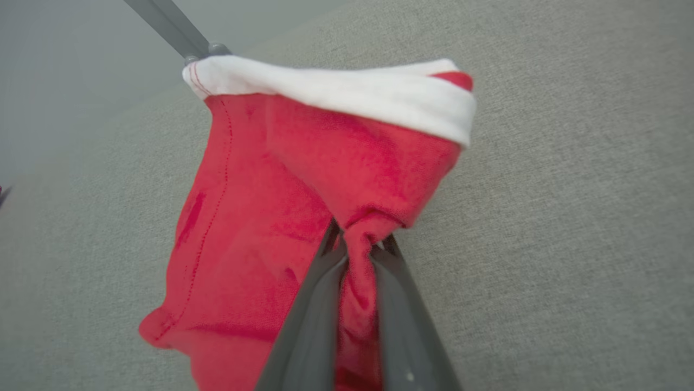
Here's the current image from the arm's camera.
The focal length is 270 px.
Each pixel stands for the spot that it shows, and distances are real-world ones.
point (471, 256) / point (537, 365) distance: 5.5 centimeters.
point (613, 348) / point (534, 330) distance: 3.3 centimeters.
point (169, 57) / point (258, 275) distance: 67.2 centimeters.
